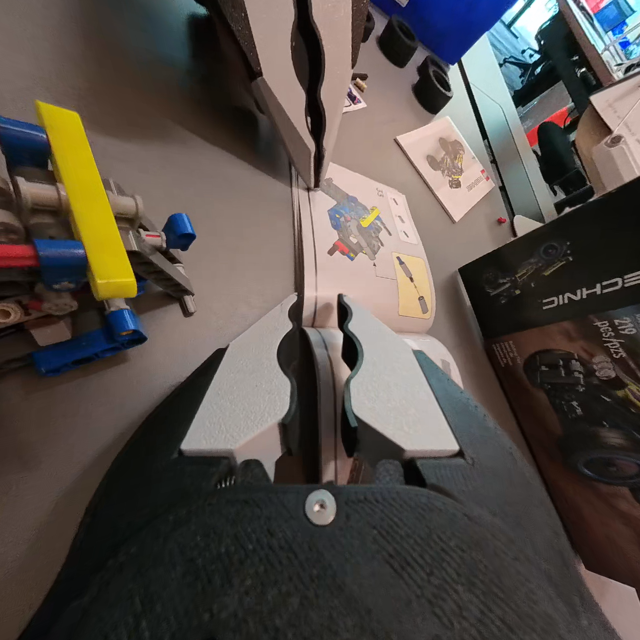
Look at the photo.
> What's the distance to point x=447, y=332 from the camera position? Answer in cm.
21.9 cm.
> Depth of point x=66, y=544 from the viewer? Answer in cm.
9.0 cm.
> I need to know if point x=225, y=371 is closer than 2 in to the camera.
No.
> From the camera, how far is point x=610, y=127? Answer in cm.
24.9 cm.
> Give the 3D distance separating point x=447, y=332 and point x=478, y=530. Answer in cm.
19.1 cm.
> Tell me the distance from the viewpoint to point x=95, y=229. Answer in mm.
66 mm.
